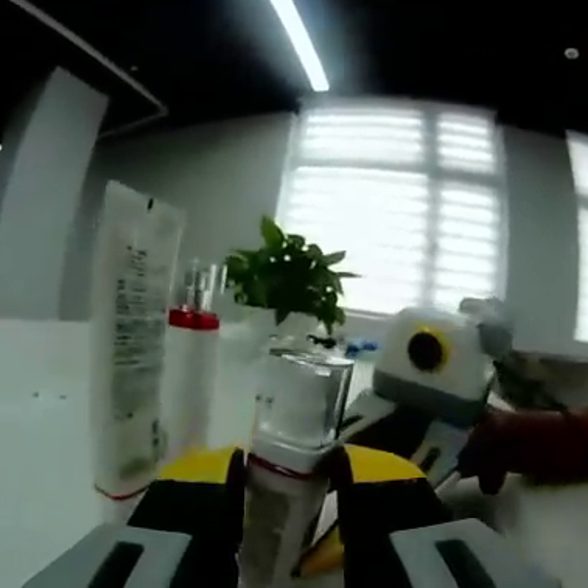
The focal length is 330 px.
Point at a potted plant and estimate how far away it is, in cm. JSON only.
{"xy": [288, 279], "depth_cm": 83.8}
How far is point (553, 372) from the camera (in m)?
1.627
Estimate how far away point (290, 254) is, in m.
0.878
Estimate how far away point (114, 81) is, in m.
2.184
